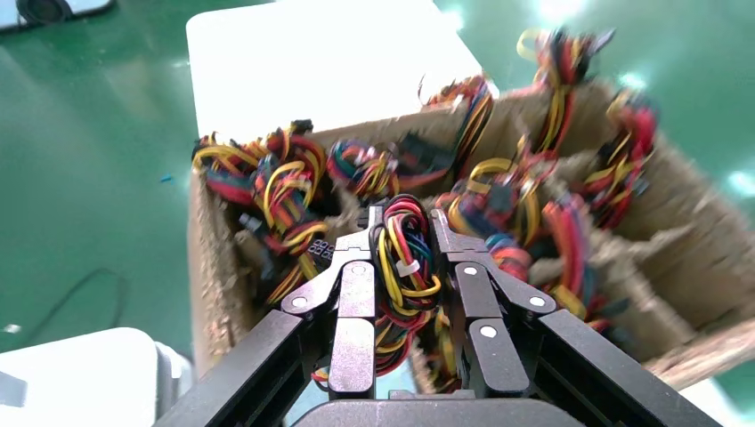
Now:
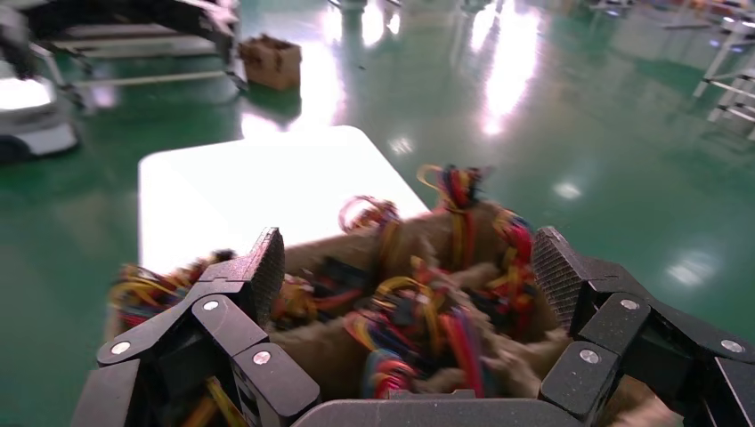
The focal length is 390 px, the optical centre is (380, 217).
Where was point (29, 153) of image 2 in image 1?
[69, 12]
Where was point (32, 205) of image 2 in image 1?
[80, 68]
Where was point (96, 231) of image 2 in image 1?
[144, 99]
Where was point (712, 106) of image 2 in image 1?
out of view
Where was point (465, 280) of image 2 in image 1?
[563, 170]
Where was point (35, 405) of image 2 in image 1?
[116, 256]
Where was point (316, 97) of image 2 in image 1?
out of view
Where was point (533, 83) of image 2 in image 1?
out of view
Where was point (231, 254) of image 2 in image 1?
[310, 126]
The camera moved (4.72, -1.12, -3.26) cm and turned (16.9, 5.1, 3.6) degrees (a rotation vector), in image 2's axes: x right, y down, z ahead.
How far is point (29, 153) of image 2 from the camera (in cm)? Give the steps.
Same point in image 1: (69, 12)
Lens distortion: small
With the camera's turn undone = (69, 12) rotated by (-16.9, -5.1, -3.6) degrees = (34, 152)
Parallax in x = 34 - 29 = 5 px, too small to triangulate
Estimated depth ≈ 197.4 cm
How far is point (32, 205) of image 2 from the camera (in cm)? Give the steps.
Same point in image 1: (80, 68)
Lens distortion: small
With the camera's turn undone = (80, 68) rotated by (-16.9, -5.1, -3.6) degrees = (36, 203)
Parallax in x = 36 - 32 = 4 px, too small to triangulate
Estimated depth ≈ 176.0 cm
